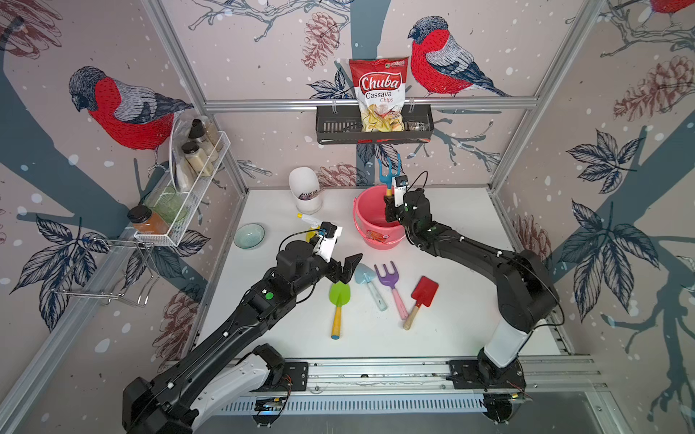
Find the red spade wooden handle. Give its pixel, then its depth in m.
(424, 289), 0.913 m
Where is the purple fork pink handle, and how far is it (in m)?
(391, 279), 0.933 m
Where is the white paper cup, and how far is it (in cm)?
(303, 180), 108.1 cm
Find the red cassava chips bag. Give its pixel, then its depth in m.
(380, 93), 0.835 m
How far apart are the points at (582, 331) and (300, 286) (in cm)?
91.0
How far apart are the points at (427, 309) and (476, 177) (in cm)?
69.8
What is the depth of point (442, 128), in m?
1.076
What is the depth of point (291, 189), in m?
1.050
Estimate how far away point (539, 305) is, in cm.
48.2
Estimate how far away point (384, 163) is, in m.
1.210
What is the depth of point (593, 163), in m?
0.754
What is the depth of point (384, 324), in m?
0.841
